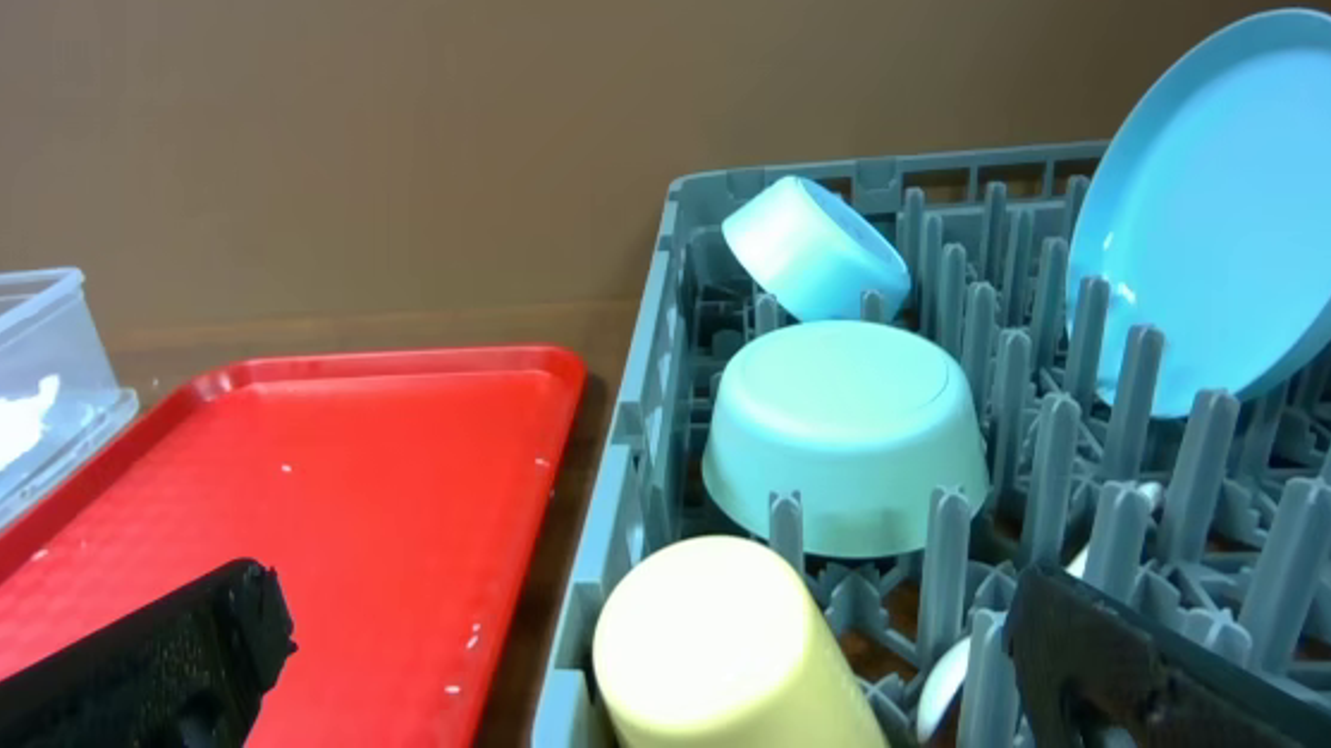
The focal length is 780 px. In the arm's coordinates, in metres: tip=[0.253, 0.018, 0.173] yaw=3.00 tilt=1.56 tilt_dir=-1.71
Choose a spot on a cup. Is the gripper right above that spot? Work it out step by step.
Cup: pixel (720, 641)
Where the gripper would land: below the image
Gap right in the image: about 0.010 m
Gap up in the image: about 0.055 m
Image right, in the arm's axes = (cos(yaw), sin(yaw)) = (cos(3.00), sin(3.00)) = (-0.990, 0.141)
Image up, in the arm's axes = (-sin(yaw), cos(yaw)) = (-0.141, -0.990)
Move = gap right * image right + gap up * image up = 0.010 * (-0.990, 0.141) + 0.055 * (-0.141, -0.990) = (-0.018, -0.053) m
Goal = tip + move = (0.253, 0.018) + (-0.018, -0.053) = (0.235, -0.035) m
Distance to move = sqrt((-0.018)^2 + (-0.053)^2) = 0.056 m
Lined up (within 0.02 m)? 0.056 >= 0.02, so no
